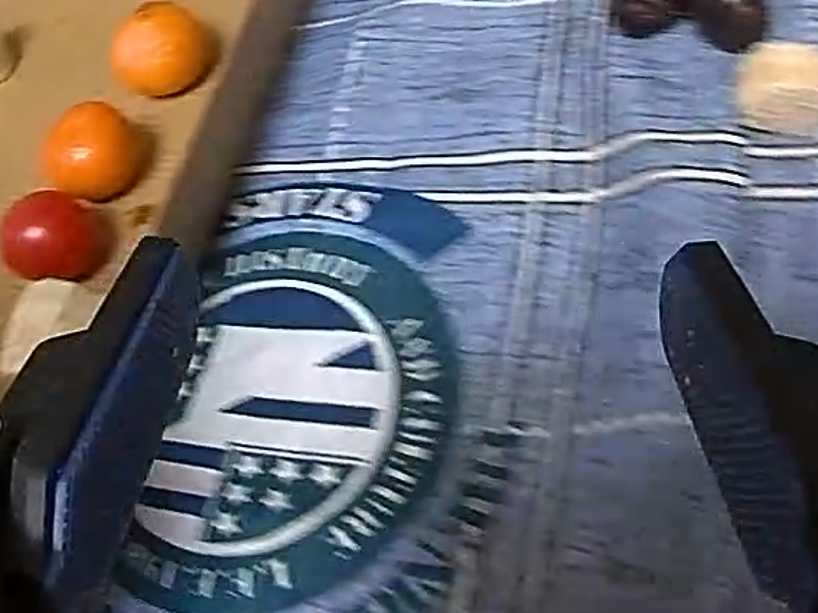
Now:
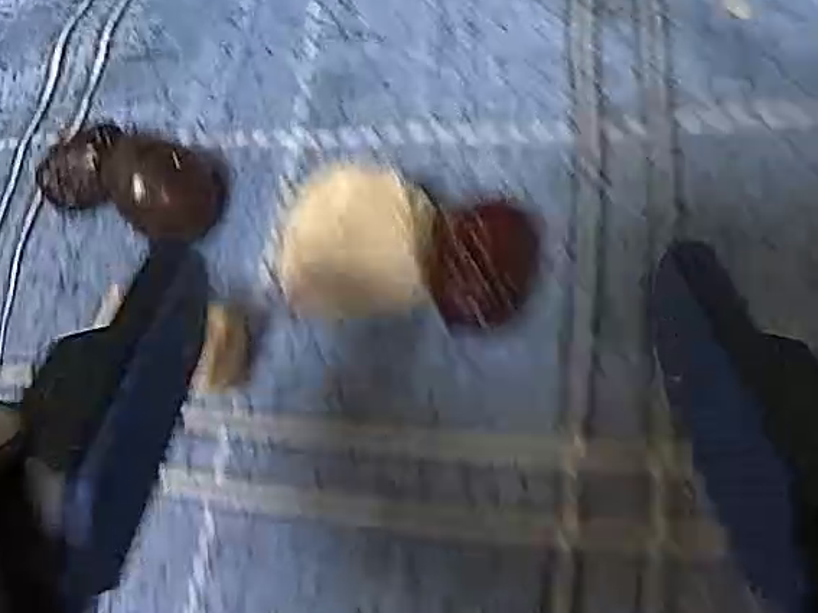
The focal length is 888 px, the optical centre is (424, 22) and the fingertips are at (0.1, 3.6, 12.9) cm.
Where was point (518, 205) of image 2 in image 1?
out of view
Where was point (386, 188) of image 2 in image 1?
out of view
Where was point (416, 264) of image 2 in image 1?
out of view
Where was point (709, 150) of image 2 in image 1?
out of view
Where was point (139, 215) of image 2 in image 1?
[726, 24]
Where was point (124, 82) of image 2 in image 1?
out of view
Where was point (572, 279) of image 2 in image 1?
out of view
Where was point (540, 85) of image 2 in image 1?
out of view
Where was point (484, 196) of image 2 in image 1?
out of view
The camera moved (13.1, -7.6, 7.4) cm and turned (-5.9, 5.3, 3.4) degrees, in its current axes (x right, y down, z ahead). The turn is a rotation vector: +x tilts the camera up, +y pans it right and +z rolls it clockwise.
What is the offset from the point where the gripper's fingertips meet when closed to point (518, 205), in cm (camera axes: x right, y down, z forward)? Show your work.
Match in image 1: out of view, so can't triangulate
Depth ≈ 17.0 cm
Right of the camera = (x - centre x) * depth / focal length = (518 - 424) * 17.0 / 888 = 1.8 cm
Down from the camera = (y - centre y) * depth / focal length = (205 - 22) * 17.0 / 888 = 3.5 cm
Offset = (right, down, depth) - fingertips = (1.8, 3.5, 17.0) - (0.1, 3.6, 12.9) = (1.7, -0.1, 4.1) cm
Between the fingers? no
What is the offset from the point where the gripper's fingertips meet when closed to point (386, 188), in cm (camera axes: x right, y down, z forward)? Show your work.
Match in image 1: out of view, so can't triangulate
Depth ≈ 16.8 cm
Right of the camera = (x - centre x) * depth / focal length = (386 - 424) * 16.8 / 888 = -0.7 cm
Down from the camera = (y - centre y) * depth / focal length = (188 - 22) * 16.8 / 888 = 3.1 cm
Offset = (right, down, depth) - fingertips = (-0.7, 3.1, 16.8) - (0.1, 3.6, 12.9) = (-0.8, -0.5, 3.9) cm
Between the fingers? no
